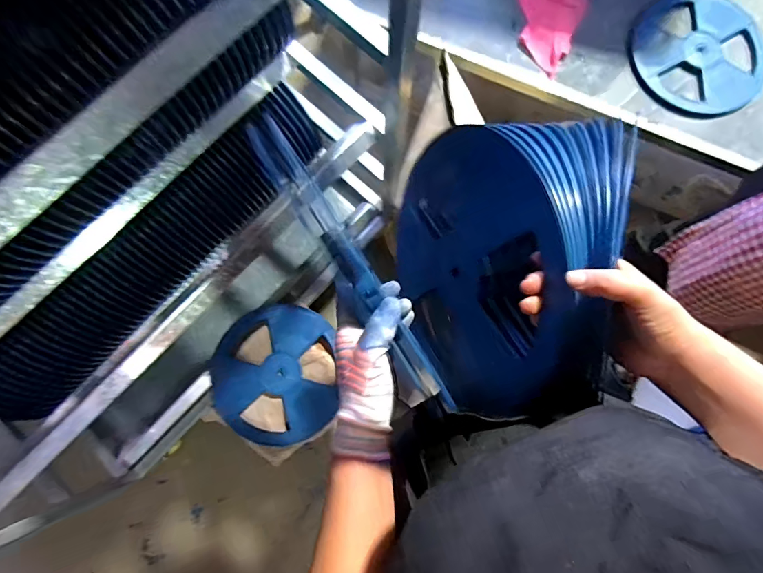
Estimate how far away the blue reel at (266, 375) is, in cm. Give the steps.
Endpoints: (275, 303), (275, 447)
Real size: about 34.3 cm
Size in pixels = 447 - 303 = 144 px
Focal length: about 420 px
Depth = focal length * real size / size in pixels = 420 * 34.3 / 144 = 100.0 cm
